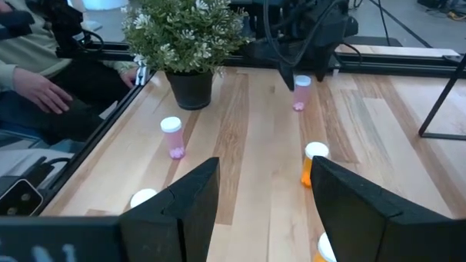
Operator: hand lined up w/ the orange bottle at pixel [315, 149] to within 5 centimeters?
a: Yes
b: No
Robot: b
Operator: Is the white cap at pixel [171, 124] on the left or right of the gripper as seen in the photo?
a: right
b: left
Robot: b
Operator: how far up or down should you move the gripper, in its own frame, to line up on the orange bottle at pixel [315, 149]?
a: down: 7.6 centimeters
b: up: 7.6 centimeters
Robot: a
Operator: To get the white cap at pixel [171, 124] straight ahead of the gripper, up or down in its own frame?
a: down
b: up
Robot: a
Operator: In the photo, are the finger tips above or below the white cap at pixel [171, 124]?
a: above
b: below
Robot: b
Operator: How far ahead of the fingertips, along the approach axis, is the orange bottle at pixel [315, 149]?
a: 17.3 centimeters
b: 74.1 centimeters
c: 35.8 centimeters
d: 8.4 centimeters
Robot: a
